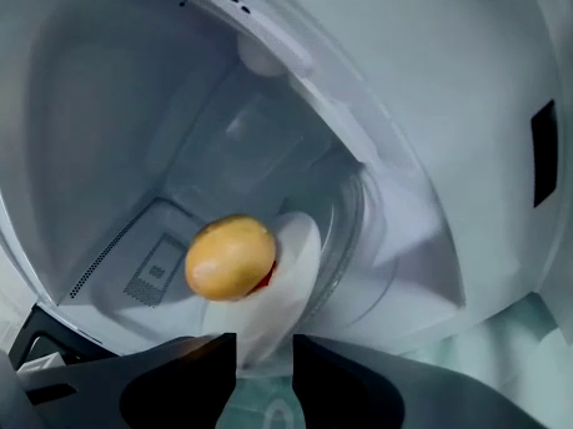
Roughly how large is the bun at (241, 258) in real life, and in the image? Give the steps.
Actual size ≈ 7.2 cm
Endpoints: (186, 258), (276, 258)
Size in pixels = 276 − 186 = 90 px
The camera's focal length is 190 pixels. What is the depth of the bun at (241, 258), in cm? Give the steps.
Distance = focal length × actual size ÷ size in pixels = 190 × 7.2 ÷ 90 = 15.2 cm
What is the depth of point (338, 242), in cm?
12.1
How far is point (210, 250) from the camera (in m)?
0.142
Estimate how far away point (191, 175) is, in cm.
30.5
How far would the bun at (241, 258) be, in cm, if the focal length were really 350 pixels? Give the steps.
Distance = focal length × actual size ÷ size in pixels = 350 × 7.2 ÷ 90 = 28.0 cm
